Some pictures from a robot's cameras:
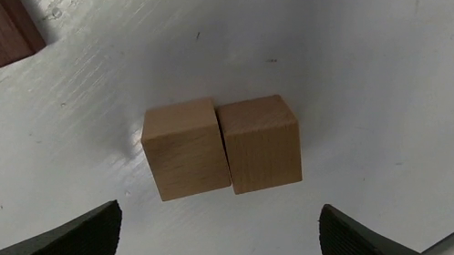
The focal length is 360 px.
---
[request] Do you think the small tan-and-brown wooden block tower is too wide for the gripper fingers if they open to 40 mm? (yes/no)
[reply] no
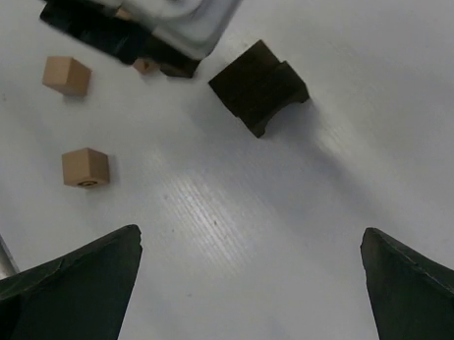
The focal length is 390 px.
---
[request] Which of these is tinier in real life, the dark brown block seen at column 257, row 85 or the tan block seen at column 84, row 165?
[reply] the tan block
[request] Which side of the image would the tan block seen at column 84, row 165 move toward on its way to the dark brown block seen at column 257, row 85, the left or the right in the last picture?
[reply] right
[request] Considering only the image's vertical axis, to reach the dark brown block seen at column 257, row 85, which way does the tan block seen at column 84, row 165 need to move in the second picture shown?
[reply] up
